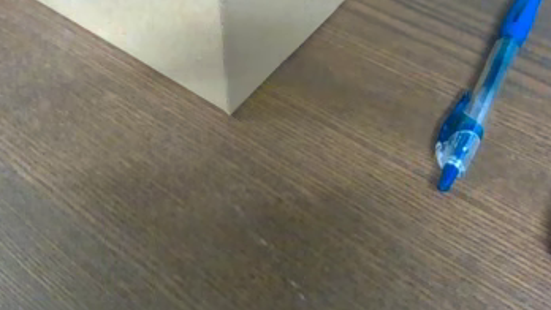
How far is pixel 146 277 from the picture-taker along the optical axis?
0.195 meters

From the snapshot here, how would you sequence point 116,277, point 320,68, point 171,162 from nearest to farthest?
point 116,277 < point 171,162 < point 320,68

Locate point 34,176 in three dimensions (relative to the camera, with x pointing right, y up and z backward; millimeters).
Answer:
(-109, -9, -219)

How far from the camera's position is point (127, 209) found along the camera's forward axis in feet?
0.693

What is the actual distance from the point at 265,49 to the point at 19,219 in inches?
5.18

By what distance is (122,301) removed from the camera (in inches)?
7.43

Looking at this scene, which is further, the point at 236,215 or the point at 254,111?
the point at 254,111

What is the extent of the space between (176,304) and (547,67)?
201 millimetres

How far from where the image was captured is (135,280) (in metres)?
0.194

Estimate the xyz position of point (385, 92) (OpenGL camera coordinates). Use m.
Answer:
(0.050, 0.029, -0.250)

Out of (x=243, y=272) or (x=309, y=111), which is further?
(x=309, y=111)

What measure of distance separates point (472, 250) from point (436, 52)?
0.103 metres

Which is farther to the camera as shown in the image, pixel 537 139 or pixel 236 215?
pixel 537 139

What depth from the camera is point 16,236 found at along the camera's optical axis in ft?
0.663

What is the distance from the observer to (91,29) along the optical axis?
27.0 cm

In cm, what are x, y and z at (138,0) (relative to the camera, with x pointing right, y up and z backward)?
(-6.0, 6.7, -22.0)

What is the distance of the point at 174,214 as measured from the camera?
21.0 cm

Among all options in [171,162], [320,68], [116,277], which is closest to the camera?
[116,277]

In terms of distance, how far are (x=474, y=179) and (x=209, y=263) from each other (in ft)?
0.373

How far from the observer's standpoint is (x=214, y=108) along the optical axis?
243 mm

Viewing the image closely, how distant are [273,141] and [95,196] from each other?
0.082 m

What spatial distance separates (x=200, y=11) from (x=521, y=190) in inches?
5.76

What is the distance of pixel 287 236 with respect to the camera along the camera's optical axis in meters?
0.207
